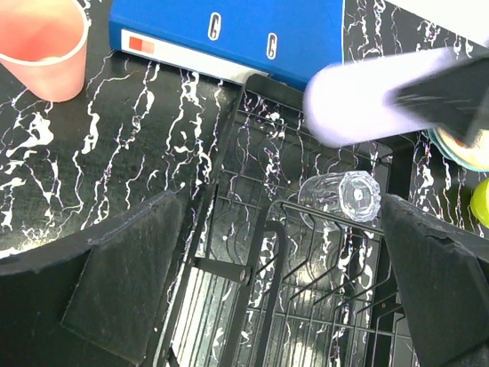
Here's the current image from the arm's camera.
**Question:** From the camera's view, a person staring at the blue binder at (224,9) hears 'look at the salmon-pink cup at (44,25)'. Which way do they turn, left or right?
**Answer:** left

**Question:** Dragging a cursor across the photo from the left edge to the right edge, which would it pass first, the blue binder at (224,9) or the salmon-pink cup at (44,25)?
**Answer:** the salmon-pink cup

